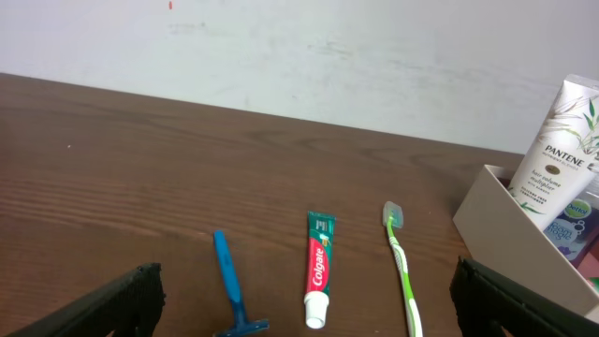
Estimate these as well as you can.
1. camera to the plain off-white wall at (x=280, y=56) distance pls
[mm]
Looks like 547 millimetres.
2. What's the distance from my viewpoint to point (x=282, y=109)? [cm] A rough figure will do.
The depth is 60 centimetres.
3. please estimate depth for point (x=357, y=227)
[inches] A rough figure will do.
15 inches from the camera.
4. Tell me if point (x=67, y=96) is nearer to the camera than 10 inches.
No
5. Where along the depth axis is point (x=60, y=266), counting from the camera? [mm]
I'd say 260 millimetres.
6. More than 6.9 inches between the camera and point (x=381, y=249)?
Yes
